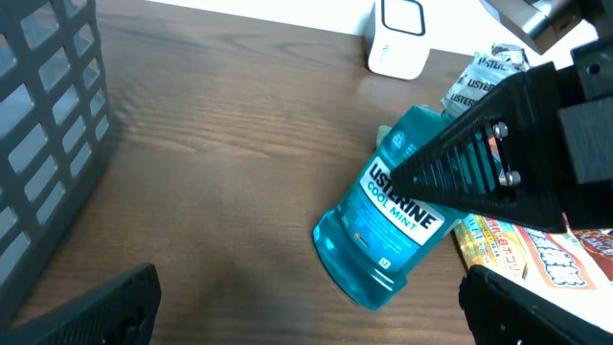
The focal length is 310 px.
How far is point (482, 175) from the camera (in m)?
0.14
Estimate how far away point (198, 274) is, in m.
0.22
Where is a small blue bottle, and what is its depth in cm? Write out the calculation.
Position in the image: (377, 234)
Endpoints: (360, 174), (438, 241)
Apparent size = √((438 − 360)² + (241 − 174)²) = 103 px
True size ≈ 6.2 cm
Depth = focal length × true size / apparent size = 310 × 6.2 / 103 = 18.7 cm
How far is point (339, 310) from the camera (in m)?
0.23
